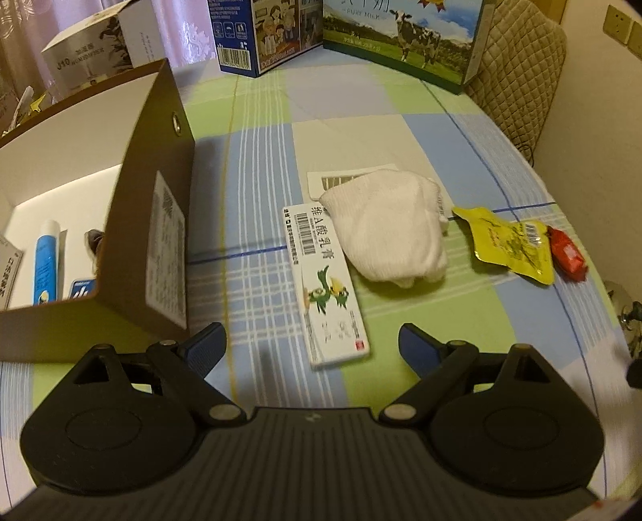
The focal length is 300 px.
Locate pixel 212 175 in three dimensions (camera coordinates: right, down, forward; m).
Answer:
(-0.106, -0.083, 0.295)

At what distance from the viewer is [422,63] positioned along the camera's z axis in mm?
389

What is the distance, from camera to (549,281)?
0.705 feet

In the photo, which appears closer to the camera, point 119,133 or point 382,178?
point 382,178

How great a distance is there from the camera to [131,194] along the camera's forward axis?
14.6 cm

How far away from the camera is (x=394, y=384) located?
0.624 feet

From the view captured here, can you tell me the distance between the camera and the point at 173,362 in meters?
0.080

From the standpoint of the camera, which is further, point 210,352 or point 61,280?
point 61,280

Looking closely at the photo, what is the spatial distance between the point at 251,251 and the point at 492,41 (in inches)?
26.26

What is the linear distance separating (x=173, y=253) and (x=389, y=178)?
167 mm

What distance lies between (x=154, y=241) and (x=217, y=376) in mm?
103

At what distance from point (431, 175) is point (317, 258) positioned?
0.564 ft

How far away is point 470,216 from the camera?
25.0cm

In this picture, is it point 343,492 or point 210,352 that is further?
point 210,352

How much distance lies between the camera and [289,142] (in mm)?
321

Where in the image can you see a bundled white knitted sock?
(385, 229)

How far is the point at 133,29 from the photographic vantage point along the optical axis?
251mm

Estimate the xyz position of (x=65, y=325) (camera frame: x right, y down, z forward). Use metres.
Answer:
(-0.132, 0.038, 0.114)
